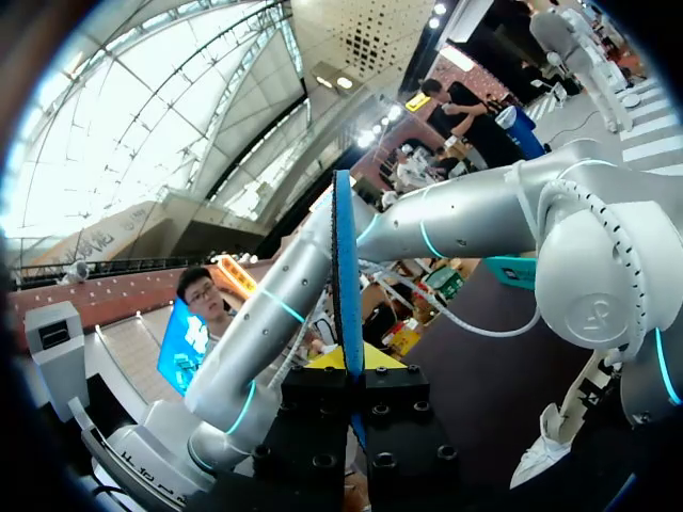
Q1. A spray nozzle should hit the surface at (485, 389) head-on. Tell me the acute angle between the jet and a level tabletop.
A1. ~90°

